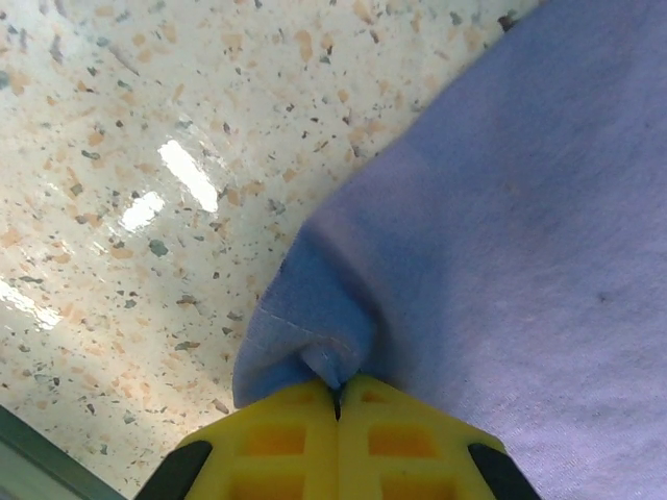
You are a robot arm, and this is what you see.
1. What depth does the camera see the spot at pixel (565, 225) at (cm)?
7.9 centimeters
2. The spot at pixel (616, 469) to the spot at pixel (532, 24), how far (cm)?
10.8 centimeters
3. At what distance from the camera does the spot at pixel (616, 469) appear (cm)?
10.3 centimeters
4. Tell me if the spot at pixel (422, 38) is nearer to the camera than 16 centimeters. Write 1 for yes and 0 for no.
1
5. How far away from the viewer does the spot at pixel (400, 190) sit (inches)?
3.0 inches
